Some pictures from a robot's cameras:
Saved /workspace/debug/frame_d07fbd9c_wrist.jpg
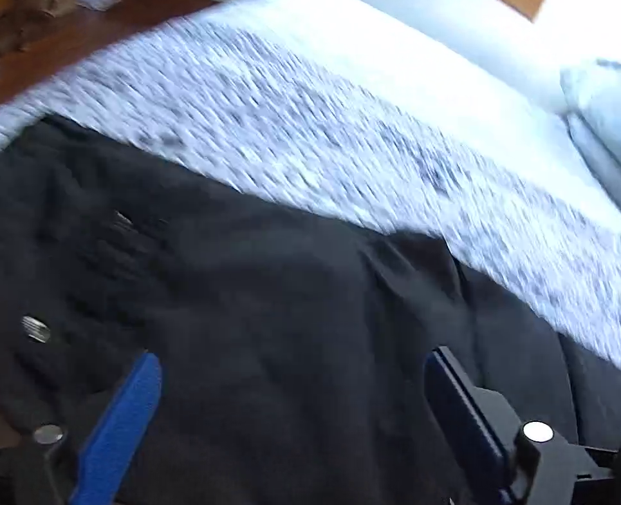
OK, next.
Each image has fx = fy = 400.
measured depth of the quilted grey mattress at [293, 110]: 52.2 centimeters
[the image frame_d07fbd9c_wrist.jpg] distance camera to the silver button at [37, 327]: 18.5 centimeters
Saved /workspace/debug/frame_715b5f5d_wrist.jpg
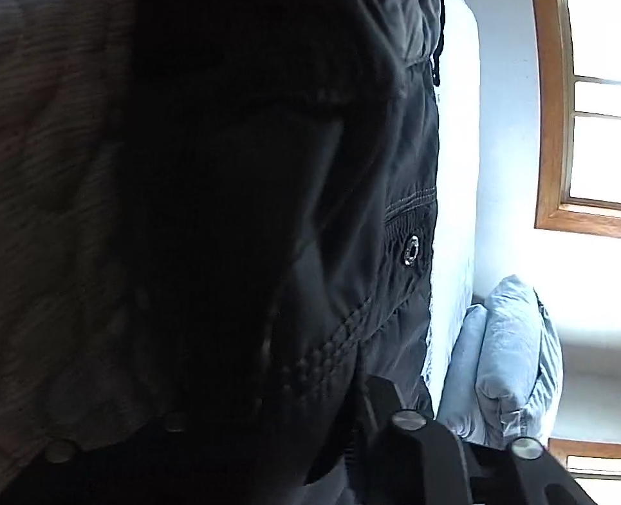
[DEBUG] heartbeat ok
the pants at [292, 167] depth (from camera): 8.1 centimeters
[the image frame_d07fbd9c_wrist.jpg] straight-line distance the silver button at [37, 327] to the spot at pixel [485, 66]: 231.5 centimeters
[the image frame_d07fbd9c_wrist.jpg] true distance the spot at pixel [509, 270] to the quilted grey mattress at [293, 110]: 36.0 centimeters
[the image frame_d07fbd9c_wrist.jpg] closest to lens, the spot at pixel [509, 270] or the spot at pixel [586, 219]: the spot at pixel [509, 270]
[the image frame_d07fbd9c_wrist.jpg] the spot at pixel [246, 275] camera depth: 23.8 centimeters
